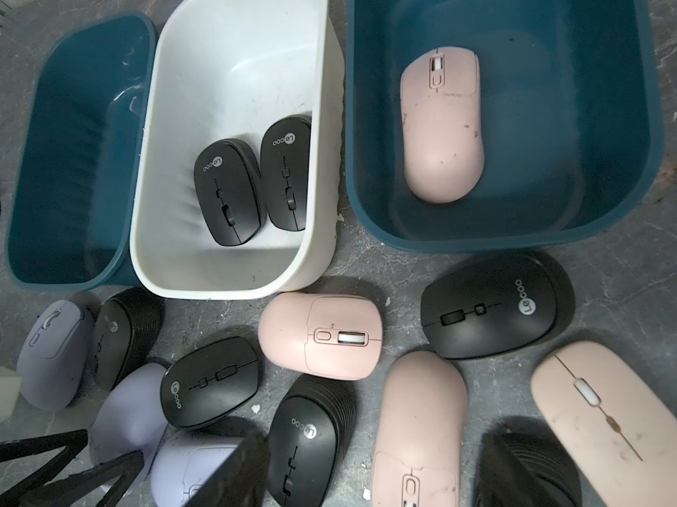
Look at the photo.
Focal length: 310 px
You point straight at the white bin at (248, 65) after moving 5.2 in left and 4.9 in up.
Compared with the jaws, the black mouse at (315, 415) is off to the left.
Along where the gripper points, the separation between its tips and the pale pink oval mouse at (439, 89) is 7.2 in.
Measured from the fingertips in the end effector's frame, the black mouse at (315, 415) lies 1.8 in left, 3.6 in down and 3.5 in forward.
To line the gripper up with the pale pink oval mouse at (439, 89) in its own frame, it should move 1.7 in right and 3.9 in up.
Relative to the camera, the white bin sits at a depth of 12.1 in.
